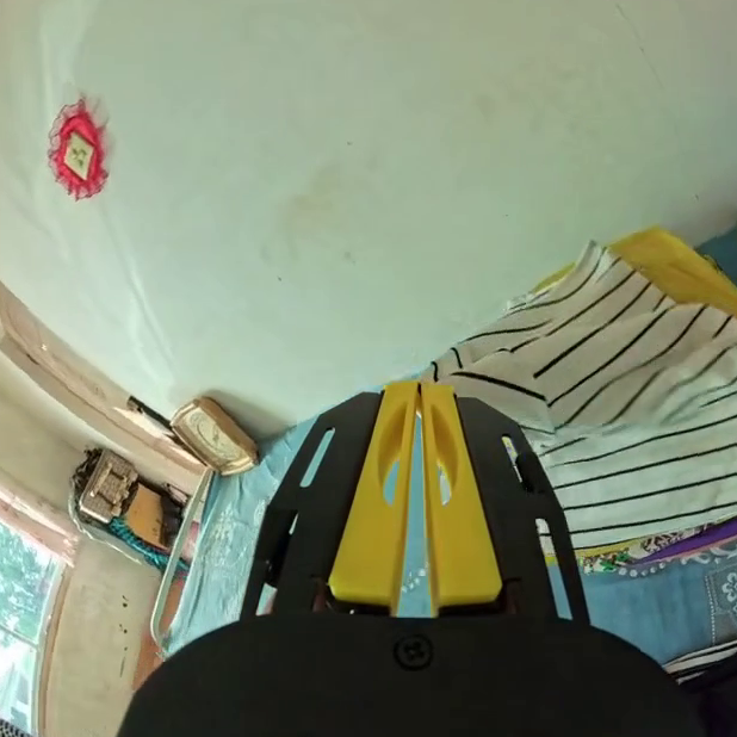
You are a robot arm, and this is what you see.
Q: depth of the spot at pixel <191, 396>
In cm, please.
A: 164.4 centimeters
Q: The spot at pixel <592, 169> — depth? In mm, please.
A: 583 millimeters
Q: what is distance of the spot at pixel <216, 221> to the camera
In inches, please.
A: 35.5 inches
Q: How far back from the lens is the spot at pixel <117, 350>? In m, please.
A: 1.512 meters
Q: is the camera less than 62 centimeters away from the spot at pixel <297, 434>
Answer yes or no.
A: no
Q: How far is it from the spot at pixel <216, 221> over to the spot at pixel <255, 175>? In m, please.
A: 0.203 meters
